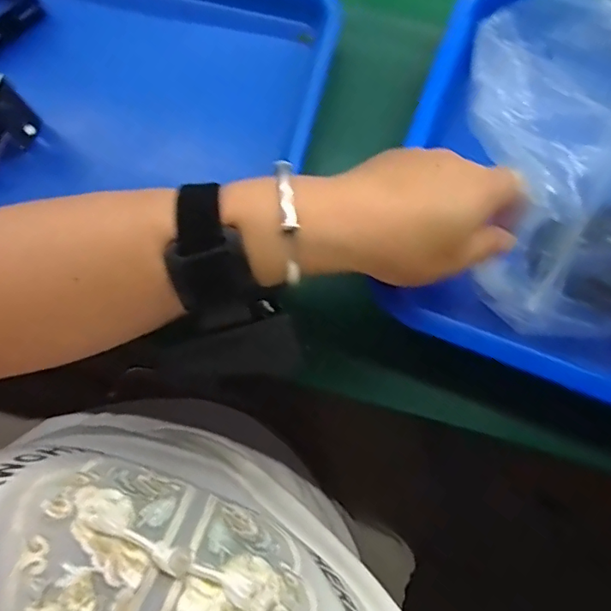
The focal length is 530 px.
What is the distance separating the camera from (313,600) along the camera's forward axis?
25.6 centimetres

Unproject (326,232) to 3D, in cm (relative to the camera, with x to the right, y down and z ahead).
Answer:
(1.0, -3.3, 23.1)

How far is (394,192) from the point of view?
0.775 ft

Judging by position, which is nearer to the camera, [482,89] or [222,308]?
[222,308]

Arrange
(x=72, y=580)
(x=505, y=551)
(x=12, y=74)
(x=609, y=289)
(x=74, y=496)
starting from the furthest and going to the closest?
(x=505, y=551) → (x=12, y=74) → (x=609, y=289) → (x=74, y=496) → (x=72, y=580)

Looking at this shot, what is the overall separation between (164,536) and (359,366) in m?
0.16

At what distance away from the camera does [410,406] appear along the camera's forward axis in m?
0.36

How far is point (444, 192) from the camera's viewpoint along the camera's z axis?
240 millimetres

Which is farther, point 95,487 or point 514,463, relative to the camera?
point 514,463

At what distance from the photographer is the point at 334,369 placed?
0.37m

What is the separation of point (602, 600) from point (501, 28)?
80.7 centimetres

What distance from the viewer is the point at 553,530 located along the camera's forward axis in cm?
85.2

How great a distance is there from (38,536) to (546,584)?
0.83m

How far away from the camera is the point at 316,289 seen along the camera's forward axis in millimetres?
352

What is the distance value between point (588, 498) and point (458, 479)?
195mm

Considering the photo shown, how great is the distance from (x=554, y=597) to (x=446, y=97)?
0.79 metres

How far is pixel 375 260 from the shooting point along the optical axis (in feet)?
0.80

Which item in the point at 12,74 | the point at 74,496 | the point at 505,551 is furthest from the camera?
the point at 505,551

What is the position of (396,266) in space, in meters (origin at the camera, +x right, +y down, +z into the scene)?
(0.043, -0.020, 0.247)

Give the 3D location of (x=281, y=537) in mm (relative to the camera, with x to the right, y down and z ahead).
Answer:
(-12, 114, 283)

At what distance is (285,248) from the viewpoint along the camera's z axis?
0.772 feet

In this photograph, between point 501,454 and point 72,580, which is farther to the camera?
point 501,454

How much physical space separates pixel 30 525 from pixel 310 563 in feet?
0.42
